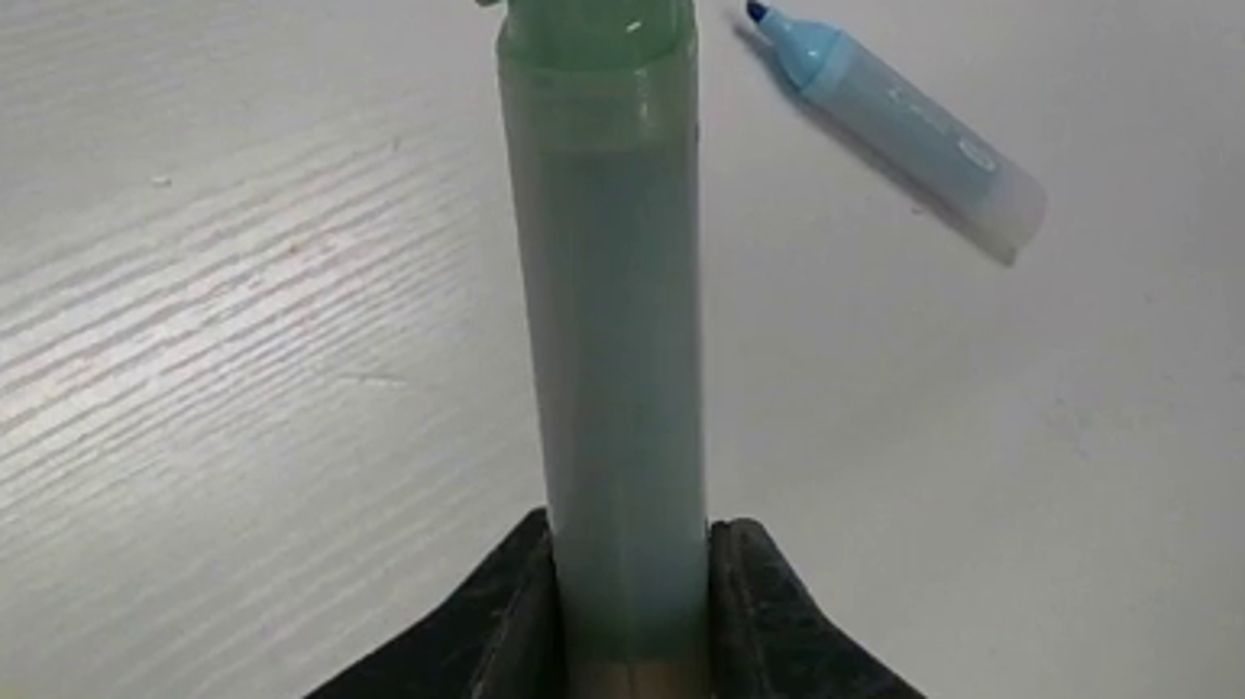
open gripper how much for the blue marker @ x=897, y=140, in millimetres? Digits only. 22
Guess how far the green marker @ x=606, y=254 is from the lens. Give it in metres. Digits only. 0.096
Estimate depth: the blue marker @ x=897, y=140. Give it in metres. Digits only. 0.352
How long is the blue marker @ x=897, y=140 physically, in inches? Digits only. 4.1
